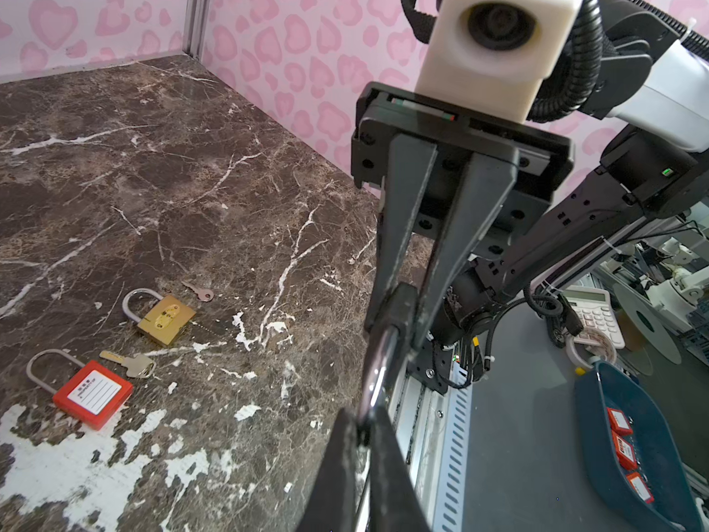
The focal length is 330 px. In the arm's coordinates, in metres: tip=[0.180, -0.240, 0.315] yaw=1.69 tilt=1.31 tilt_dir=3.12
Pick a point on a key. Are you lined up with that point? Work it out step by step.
Key: at (133, 365)
Going straight down, the gripper lands: below the picture
Error right in the picture ≈ -0.105 m
Error up in the picture ≈ 0.133 m
Picture right, in the arm's axes = (cos(yaw), sin(yaw)) = (cos(1.69), sin(1.69)) = (-0.119, 0.993)
Picture up, in the arm's axes = (-sin(yaw), cos(yaw)) = (-0.993, -0.119)
Move = error right × picture right + error up × picture up = -0.105 × (-0.119, 0.993) + 0.133 × (-0.993, -0.119) = (-0.120, -0.120) m
New position = tip + move = (0.180, -0.240) + (-0.120, -0.120) = (0.060, -0.360) m
Length of the move = √((-0.120)² + (-0.120)²) = 0.170 m
Lined up (within 0.02 m)? 0.170 ≥ 0.02, so no
